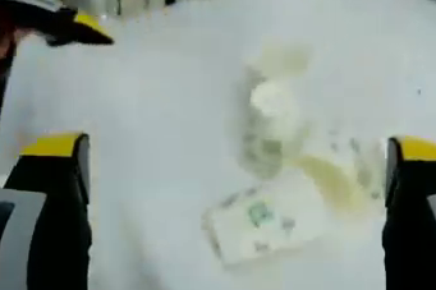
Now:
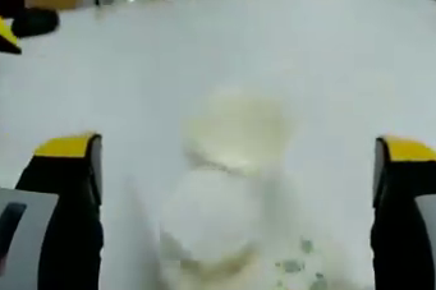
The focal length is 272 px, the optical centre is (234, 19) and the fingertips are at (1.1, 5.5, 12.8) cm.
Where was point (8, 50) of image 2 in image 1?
[103, 42]
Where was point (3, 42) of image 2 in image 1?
[97, 36]
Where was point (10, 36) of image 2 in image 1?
[104, 30]
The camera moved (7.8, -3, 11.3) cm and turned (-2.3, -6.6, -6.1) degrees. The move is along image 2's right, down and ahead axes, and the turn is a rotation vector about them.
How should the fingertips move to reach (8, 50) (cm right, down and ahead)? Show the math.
In image 1: (103, 42)
Lens distortion: too large to triangulate
Depth ≈ 17.2 cm
Right of the camera ≈ -19.5 cm
Down from the camera ≈ 2.7 cm
From the fingertips = (right, down, depth) − fingertips = (-19.5, 2.7, 17.2) − (1.1, 5.5, 12.8) = (-20.6, -2.8, 4.4) cm
If I closed now, would that point be between the fingertips? no
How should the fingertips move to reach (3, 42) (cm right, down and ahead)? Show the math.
In image 1: (97, 36)
Lens distortion: too large to triangulate
Depth ≈ 16.7 cm
Right of the camera ≈ -19.6 cm
Down from the camera ≈ 2.0 cm
From the fingertips = (right, down, depth) − fingertips = (-19.6, 2.0, 16.7) − (1.1, 5.5, 12.8) = (-20.7, -3.5, 3.9) cm
If I closed now, would that point be between the fingertips? no
